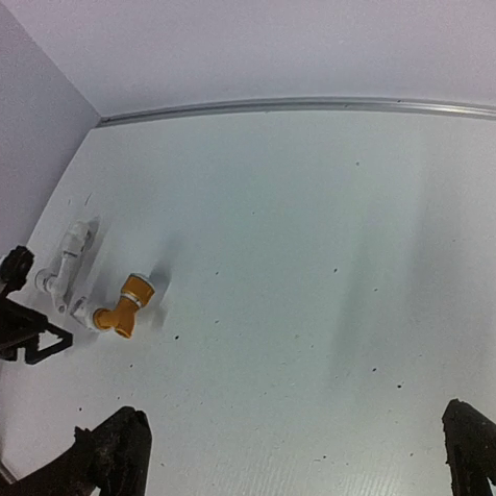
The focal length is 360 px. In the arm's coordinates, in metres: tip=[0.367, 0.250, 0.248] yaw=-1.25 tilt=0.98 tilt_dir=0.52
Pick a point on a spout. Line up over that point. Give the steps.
Spout: pixel (138, 291)
Going straight down, the gripper lands at: (375, 425)
Error right in the picture ≈ -0.264 m
Error up in the picture ≈ 0.152 m
Picture right, in the arm's axes = (cos(yaw), sin(yaw)) = (cos(-1.25), sin(-1.25)) = (0.315, -0.949)
Picture up, in the arm's axes = (-sin(yaw), cos(yaw)) = (0.949, 0.315)
Move = error right × picture right + error up × picture up = -0.264 × (0.315, -0.949) + 0.152 × (0.949, 0.315) = (0.061, 0.298) m
Goal = tip + move = (0.367, 0.250) + (0.061, 0.298) = (0.428, 0.548) m
Distance to move = √(0.061² + 0.298²) = 0.304 m
Already lined up (within 0.02 m)? 0.304 ≥ 0.02, so no
